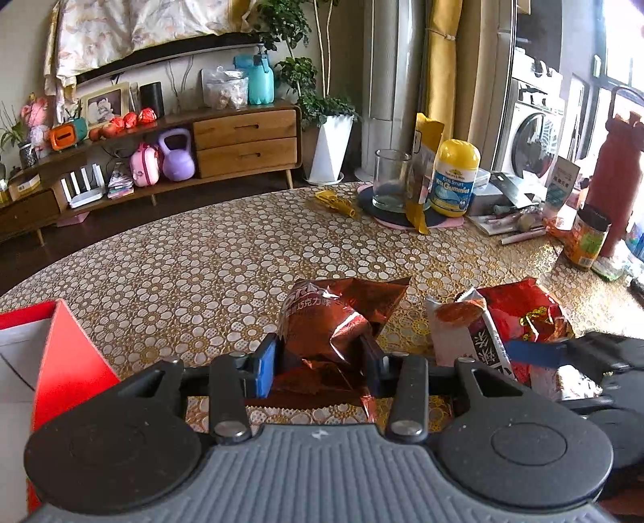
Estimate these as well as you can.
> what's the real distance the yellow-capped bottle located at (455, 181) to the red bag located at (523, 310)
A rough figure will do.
I'd say 229 millimeters.
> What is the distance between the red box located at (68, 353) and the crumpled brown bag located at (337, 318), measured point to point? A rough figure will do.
Close to 152 millimeters.
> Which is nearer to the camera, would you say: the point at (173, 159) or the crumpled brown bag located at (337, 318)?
the crumpled brown bag located at (337, 318)
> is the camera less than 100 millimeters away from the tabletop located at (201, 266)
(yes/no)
No.
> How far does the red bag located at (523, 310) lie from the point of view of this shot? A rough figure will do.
Estimated at 199 millimeters.
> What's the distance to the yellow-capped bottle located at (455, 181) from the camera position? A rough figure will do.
Somewhere near 369 millimeters.
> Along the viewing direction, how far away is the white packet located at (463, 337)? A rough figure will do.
It's about 198 millimeters away.
